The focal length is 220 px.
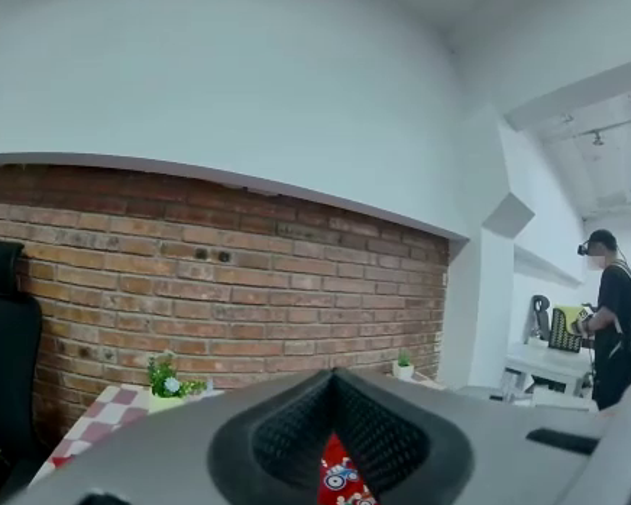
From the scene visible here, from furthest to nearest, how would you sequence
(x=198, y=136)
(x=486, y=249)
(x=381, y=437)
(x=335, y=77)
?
(x=486, y=249) > (x=335, y=77) > (x=198, y=136) > (x=381, y=437)

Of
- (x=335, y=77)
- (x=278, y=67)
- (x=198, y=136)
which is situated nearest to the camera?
(x=198, y=136)

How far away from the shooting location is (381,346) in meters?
0.865

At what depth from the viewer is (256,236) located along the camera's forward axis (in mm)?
717

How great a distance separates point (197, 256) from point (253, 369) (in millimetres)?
415

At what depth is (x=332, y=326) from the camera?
0.789 m

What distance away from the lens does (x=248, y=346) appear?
675 millimetres

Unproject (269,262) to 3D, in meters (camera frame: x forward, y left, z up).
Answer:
(0.726, 0.153, -0.033)

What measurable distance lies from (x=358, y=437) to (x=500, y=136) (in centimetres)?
131.1

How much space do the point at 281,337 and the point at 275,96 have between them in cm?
80.4

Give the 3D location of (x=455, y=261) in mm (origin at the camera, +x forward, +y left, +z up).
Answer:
(1016, -727, -39)

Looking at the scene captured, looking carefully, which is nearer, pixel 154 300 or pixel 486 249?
pixel 154 300

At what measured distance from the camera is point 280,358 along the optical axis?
709 millimetres

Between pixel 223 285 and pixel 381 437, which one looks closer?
pixel 381 437

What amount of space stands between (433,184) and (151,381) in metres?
1.197

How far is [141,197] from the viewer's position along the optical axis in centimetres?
58.7

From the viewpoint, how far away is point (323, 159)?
0.670 meters

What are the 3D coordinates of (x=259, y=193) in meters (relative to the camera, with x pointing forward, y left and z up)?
(0.729, 0.190, 0.203)

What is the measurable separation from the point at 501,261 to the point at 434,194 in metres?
0.576

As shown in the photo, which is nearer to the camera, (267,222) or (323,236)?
(267,222)

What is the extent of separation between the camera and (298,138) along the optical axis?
2.116 feet

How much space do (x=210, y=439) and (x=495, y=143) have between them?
4.392ft

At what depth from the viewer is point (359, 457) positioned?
0.074 metres
